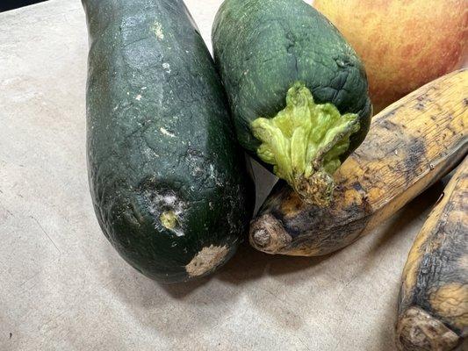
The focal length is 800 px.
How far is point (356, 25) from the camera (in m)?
0.410
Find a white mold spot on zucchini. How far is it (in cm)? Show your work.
Location: (167, 211)
Endpoints: (147, 190), (184, 234)
Size in the image = √((184 − 147)² + (234 − 190)²) = 57 px
Physical size ≈ 2.3 cm
Depth = focal length × physical size / size in the image = 800 × 2.3 / 57 = 32.3 cm
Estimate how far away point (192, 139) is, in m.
0.327
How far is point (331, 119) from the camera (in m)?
0.314
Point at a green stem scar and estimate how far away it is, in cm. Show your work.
Location: (306, 143)
Endpoints: (295, 83), (317, 204)
Size in the image = √((317 − 295)² + (204 − 83)²) = 123 px
Physical size ≈ 4.8 cm
Depth = focal length × physical size / size in the image = 800 × 4.8 / 123 = 31.2 cm
